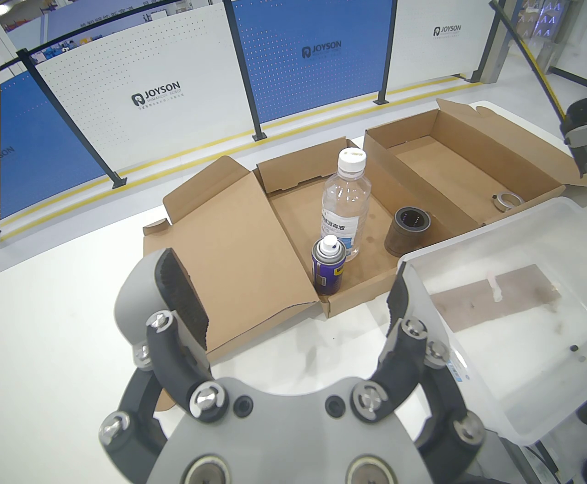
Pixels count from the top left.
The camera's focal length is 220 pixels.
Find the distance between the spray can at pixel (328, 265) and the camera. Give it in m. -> 0.27 m.
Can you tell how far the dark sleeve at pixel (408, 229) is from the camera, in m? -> 0.31 m.
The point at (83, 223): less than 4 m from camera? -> Yes.
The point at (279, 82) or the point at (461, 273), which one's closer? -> The point at (461, 273).
